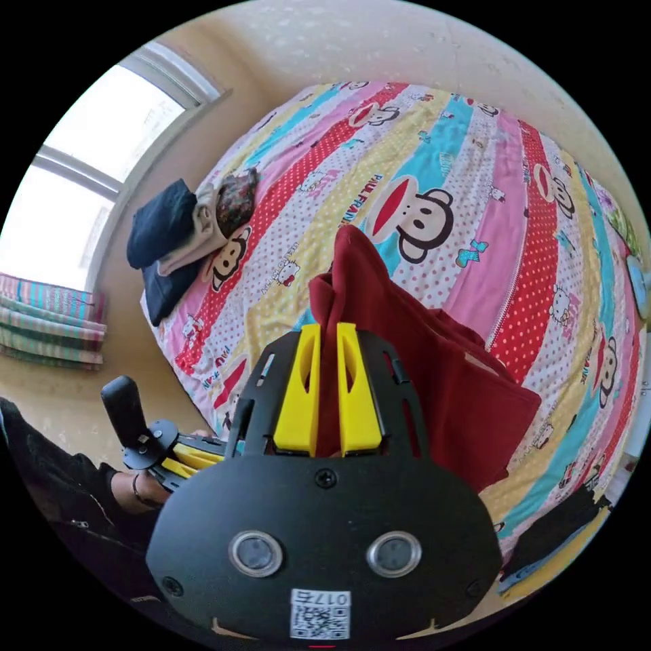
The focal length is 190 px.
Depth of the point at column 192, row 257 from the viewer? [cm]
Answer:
45.1 cm
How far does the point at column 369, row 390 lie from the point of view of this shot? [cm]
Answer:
7.6 cm
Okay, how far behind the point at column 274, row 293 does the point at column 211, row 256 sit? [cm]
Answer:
10.2 cm
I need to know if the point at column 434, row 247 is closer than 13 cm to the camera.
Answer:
no
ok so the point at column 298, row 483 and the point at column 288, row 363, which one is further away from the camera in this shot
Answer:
the point at column 288, row 363
